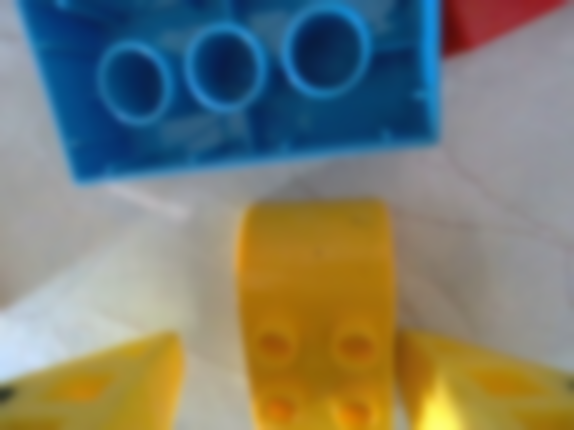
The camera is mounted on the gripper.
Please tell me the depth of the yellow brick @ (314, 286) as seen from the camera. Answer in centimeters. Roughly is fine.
I'd say 7 centimeters.
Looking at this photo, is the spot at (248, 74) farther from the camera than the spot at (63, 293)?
Nope.
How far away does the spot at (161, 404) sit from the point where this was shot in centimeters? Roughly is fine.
I'd say 8 centimeters.
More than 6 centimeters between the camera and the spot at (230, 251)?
Yep.
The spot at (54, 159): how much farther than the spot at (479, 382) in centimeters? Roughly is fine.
Looks like 2 centimeters.
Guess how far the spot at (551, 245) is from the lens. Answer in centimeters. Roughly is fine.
Its depth is about 8 centimeters.
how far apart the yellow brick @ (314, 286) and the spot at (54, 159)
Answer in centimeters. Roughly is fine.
They're about 7 centimeters apart.
